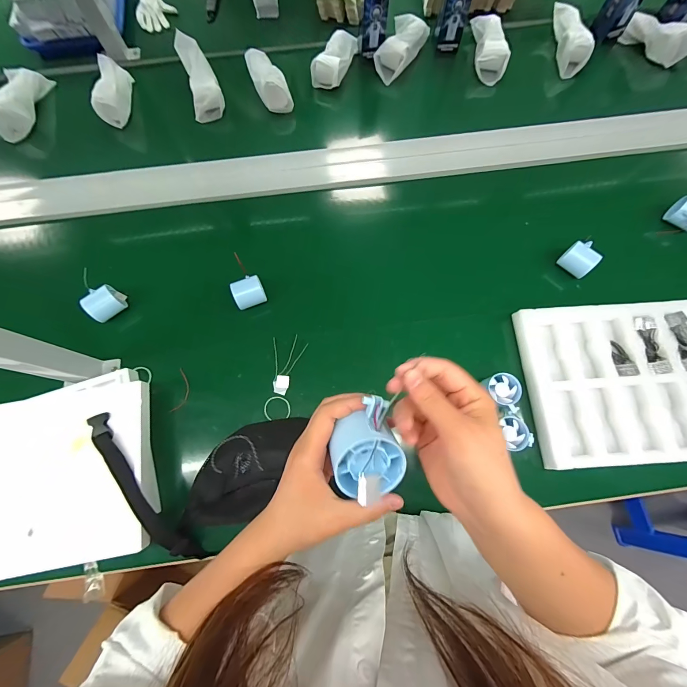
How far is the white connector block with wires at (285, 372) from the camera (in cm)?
59.2
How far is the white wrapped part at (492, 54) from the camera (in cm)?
83.1
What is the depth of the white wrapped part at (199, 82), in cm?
78.9
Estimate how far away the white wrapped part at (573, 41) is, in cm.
82.4
